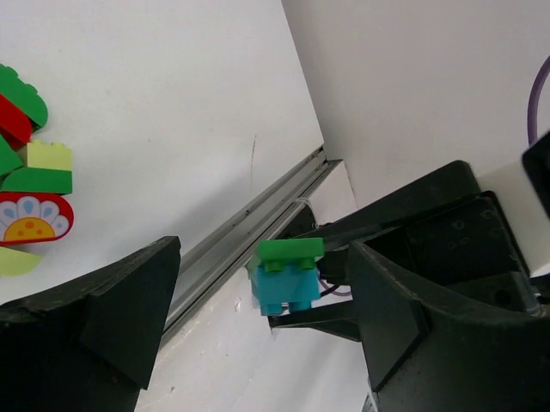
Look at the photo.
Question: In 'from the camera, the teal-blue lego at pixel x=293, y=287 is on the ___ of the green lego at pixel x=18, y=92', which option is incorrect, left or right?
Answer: Left

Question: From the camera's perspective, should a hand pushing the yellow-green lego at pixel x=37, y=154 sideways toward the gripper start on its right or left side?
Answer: Left

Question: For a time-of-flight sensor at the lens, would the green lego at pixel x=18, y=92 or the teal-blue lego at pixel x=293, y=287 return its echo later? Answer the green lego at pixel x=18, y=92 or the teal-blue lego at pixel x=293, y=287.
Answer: The green lego

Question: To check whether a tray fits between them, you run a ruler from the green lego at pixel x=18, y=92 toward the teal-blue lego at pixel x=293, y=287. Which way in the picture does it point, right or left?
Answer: Right

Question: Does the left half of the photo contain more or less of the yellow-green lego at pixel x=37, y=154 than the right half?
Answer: More

